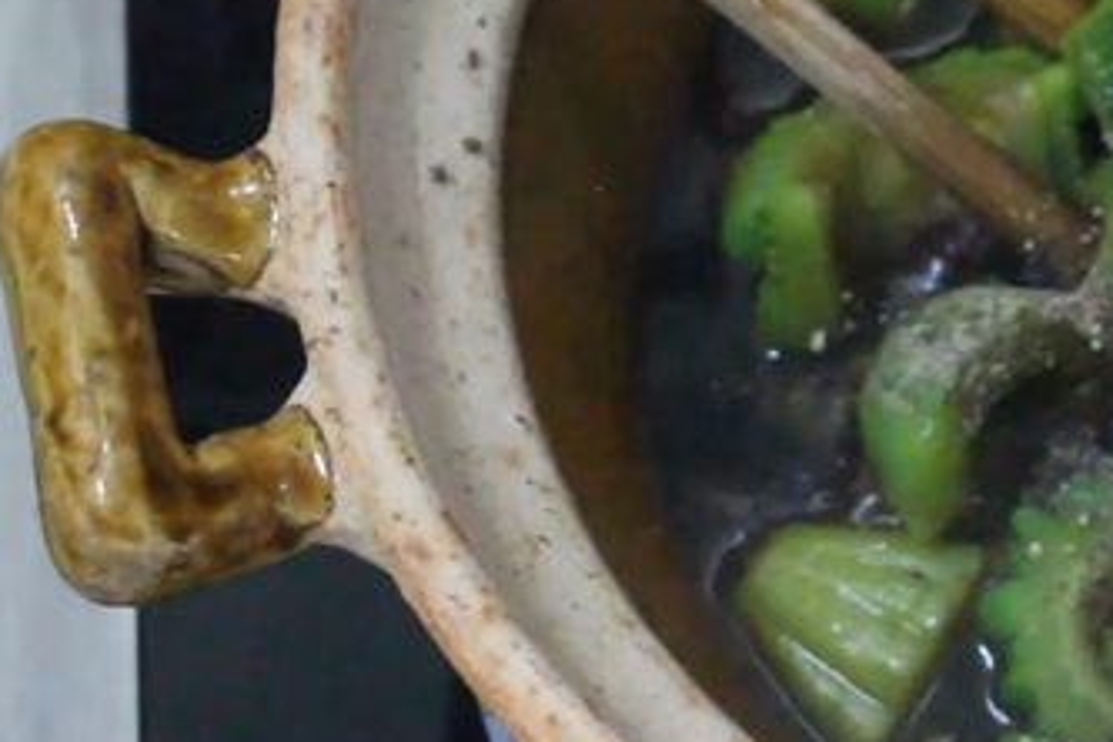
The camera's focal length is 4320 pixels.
Which sits closer to the camera, the surface at 1011,148 or the glazed ceramic handle at 115,376, in this frame? Use a full sentence.
Between the surface at 1011,148 and the glazed ceramic handle at 115,376, the one closer to the camera is the glazed ceramic handle at 115,376.
Please tell me the depth of the surface at 666,329 as seen from the camera. Answer in centimeters. Use a full sentence.
Seen from the camera, the surface at 666,329 lies at a depth of 51.7 centimeters.
Where along the depth axis is the surface at 466,319, counting from the camera (centimeters)? Use a full sentence.
The distance from the camera to the surface at 466,319 is 47.4 centimeters.
Estimate the real-world distance between the glazed ceramic handle at 115,376 and the surface at 466,319. Answer in centimeters. Use a full sentence.
The segment joining the glazed ceramic handle at 115,376 and the surface at 466,319 has a length of 4.7 centimeters.
